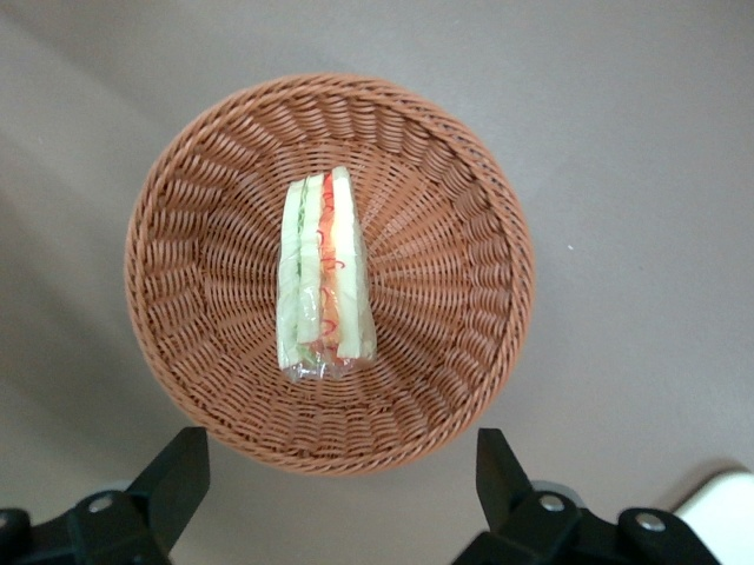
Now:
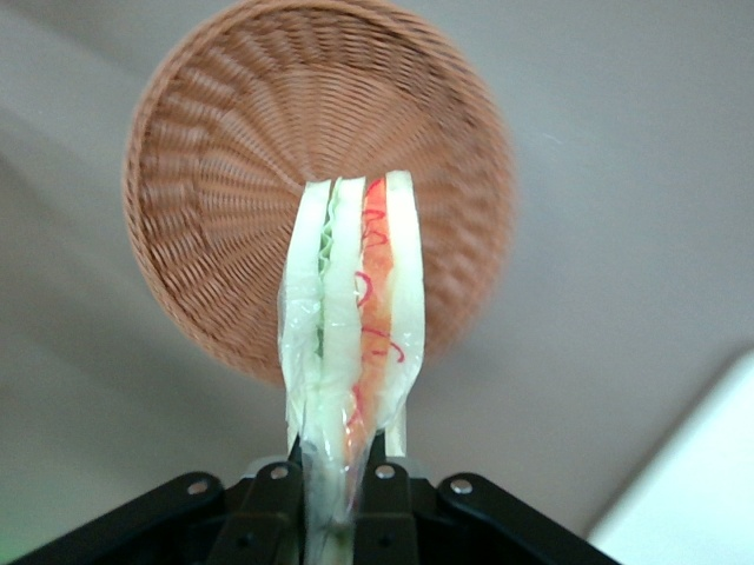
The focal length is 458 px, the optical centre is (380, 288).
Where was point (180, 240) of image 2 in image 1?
[179, 299]
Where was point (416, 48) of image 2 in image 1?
[454, 154]
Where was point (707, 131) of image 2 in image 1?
[707, 260]
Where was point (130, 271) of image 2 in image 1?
[117, 318]
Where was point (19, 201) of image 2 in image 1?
[1, 231]
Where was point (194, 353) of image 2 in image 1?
[176, 409]
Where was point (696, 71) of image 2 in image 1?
[705, 204]
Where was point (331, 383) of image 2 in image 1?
moved
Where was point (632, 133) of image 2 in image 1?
[640, 252]
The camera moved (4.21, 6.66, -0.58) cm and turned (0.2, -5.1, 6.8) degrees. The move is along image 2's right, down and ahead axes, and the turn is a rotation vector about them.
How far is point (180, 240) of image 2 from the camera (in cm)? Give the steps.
In image 1: (179, 299)
Lens distortion: small
Without the rotation = (179, 299) rotated by (-0.2, 5.1, -6.8) degrees = (228, 321)
Disparity in y = 321 - 240 = 81 px
Pixels from centre = 321 - 288 = 33 px
Depth = (focal length * move down - pixels from centre * move ahead) / disparity = (458 * 6.66 - 33 * (-0.58)) / 81 = (3050.28 - (-19.14)) / 81 = 3069.42 / 81 = 37.9 cm
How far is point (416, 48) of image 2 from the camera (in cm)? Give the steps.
In image 1: (454, 154)
Lens distortion: small
Without the rotation = (454, 154) rotated by (-0.2, 5.1, -6.8) degrees = (480, 143)
Disparity in y = 143 - 48 = 95 px
Pixels from centre = 143 - 288 = -145 px
Depth = (focal length * move down - pixels from centre * move ahead) / disparity = (458 * 6.66 - (-145) * (-0.58)) / 95 = (3050.28 - 84.1) / 95 = 2966.18 / 95 = 31.2 cm
